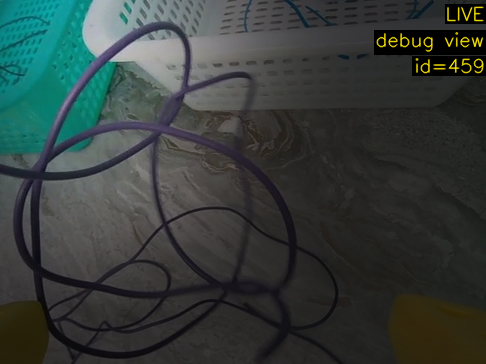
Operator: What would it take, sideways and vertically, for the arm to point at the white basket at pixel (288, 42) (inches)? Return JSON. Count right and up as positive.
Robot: {"right_in": 1.4, "up_in": 2.1}
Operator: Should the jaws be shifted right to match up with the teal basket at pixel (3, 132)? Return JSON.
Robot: {"result": false}
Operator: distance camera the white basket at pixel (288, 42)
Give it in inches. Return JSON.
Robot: {"result_in": 7.0}
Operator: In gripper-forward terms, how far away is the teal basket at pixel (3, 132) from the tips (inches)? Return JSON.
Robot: {"result_in": 7.8}
